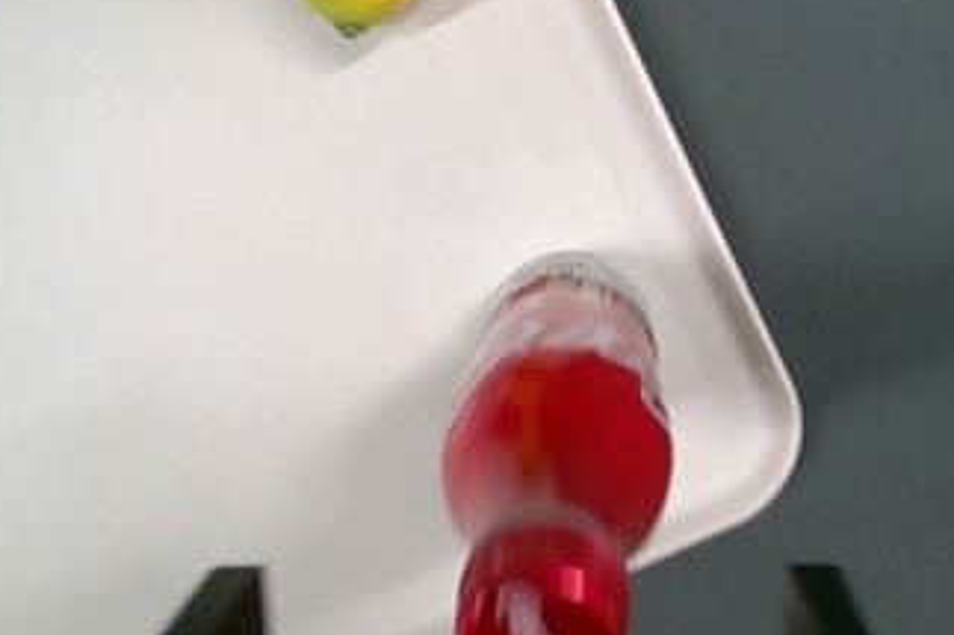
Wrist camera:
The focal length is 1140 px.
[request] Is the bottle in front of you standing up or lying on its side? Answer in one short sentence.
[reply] The bottle appears to be standing upright.
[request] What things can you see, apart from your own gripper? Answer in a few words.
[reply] A red bottle, a white tray, part of a yellow-green object and a dark grey surface.
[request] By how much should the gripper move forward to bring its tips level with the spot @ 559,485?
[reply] 6 cm
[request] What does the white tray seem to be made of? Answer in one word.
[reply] Plastic
